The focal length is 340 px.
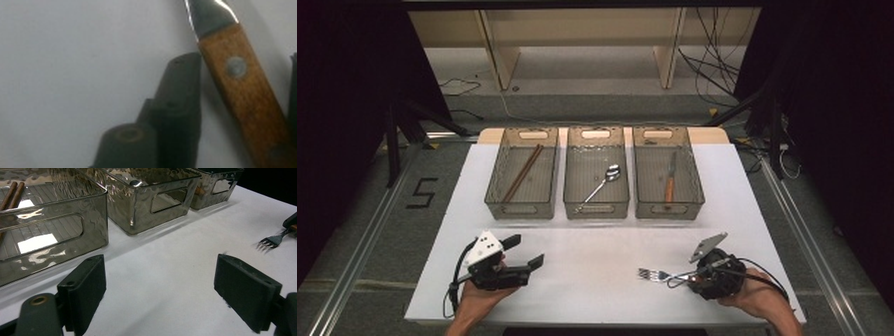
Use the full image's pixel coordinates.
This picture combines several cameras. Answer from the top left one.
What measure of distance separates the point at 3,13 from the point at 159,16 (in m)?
0.052

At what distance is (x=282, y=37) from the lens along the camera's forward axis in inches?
4.21

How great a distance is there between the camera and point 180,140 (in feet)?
0.230

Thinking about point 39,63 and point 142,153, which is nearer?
point 142,153

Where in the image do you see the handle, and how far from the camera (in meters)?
[240,84], 0.085 meters

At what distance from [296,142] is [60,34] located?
83 millimetres

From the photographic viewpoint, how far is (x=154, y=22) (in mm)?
115

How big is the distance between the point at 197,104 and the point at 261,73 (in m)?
0.019

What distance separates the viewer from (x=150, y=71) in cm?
11.5

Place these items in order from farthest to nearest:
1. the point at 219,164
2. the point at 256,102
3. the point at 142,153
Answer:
the point at 219,164, the point at 256,102, the point at 142,153

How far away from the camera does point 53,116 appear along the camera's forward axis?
121mm

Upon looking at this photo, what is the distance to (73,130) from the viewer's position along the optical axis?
0.395 ft

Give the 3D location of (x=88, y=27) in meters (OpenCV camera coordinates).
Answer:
(-0.020, -0.020, 0.118)

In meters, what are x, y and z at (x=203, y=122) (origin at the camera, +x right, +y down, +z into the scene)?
(0.019, 0.013, 0.113)

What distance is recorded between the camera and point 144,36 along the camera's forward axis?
0.115 m

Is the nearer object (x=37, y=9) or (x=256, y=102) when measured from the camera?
(x=256, y=102)

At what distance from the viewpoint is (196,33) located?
0.088 m
